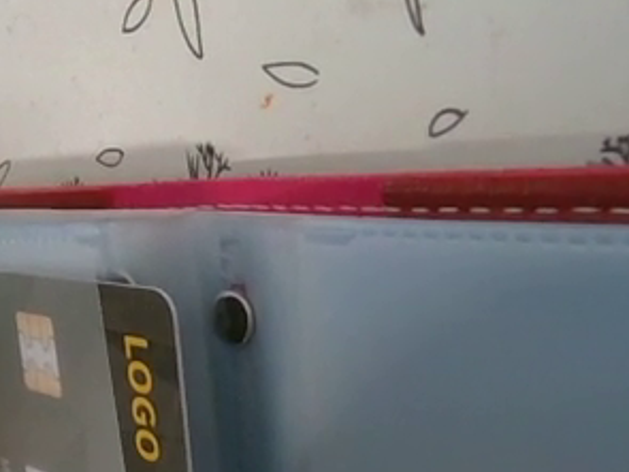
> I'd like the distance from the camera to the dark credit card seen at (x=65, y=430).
10.9 cm
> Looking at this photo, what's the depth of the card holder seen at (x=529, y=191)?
7.8 cm
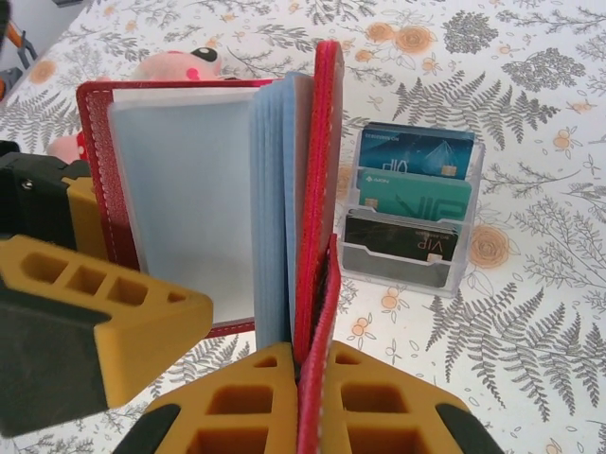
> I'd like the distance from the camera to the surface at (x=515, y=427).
28.1 cm
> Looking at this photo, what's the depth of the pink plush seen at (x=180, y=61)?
36.2 cm
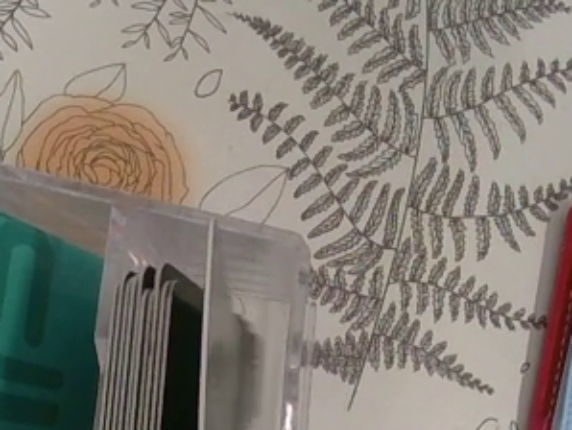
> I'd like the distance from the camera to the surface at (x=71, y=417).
12.0 cm
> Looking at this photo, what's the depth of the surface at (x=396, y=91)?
20.3 cm
